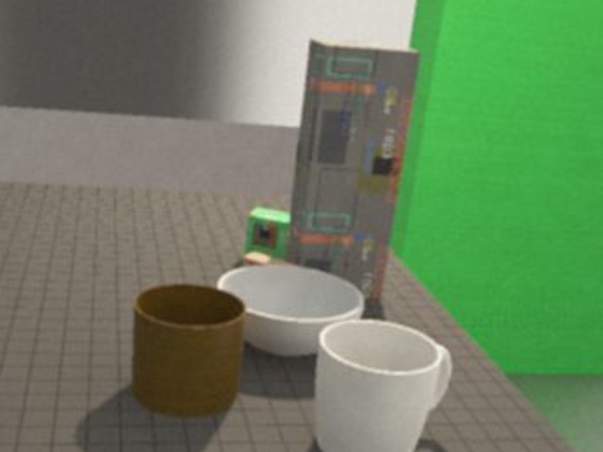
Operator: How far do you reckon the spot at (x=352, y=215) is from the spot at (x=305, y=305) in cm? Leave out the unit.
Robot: 11
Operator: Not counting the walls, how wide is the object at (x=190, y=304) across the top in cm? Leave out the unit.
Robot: 8
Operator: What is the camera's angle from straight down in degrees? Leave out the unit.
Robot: 73
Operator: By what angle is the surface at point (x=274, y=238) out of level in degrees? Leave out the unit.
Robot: 90
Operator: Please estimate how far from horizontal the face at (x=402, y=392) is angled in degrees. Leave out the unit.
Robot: 89
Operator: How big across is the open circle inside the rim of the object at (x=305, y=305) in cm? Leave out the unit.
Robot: 12
